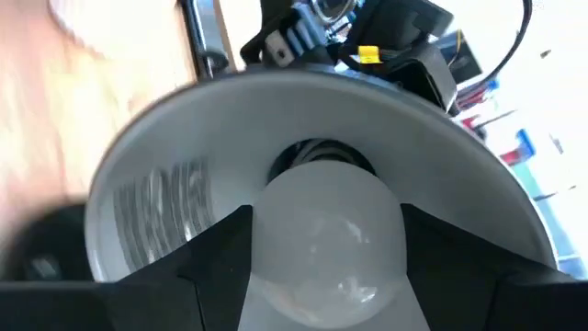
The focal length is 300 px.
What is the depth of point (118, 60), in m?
0.429
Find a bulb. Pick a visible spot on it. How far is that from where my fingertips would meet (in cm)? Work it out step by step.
Where the fingertips would meet: pixel (328, 217), depth: about 10.9 cm
Bulb: pixel (326, 242), depth: about 9.0 cm
Forward = object depth - fingertip depth = 9.0 - 10.9 = -1.9 cm
Right of the fingertips: about -0.2 cm
Down from the fingertips: about 0.4 cm
Straight-line distance = sqrt(forward^2 + right^2 + down^2) = sqrt((-1.9)^2 + (-0.2)^2 + 0.4^2) = 2.0 cm
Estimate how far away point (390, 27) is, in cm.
22.6
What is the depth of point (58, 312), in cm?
3.5
